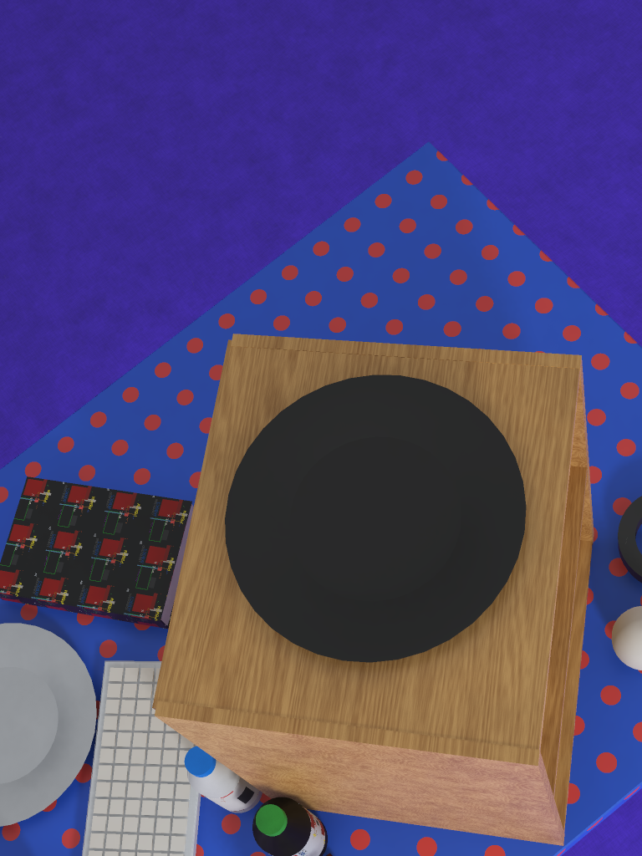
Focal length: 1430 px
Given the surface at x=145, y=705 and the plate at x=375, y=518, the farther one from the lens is the surface at x=145, y=705.
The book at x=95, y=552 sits 1.7 m from the camera.
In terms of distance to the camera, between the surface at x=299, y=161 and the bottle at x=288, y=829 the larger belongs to the surface at x=299, y=161.
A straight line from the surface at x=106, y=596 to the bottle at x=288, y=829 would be 0.4 m long.
